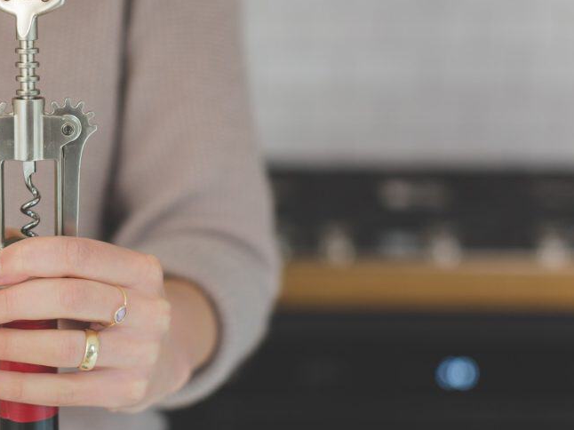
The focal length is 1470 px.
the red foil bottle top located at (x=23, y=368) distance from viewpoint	74.8 cm
